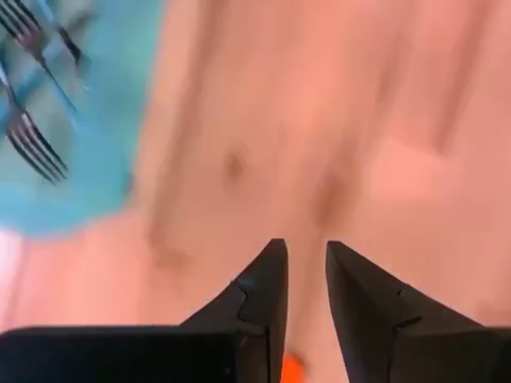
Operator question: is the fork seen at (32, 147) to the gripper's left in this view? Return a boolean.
true

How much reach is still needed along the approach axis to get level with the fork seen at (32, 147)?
15.2 cm

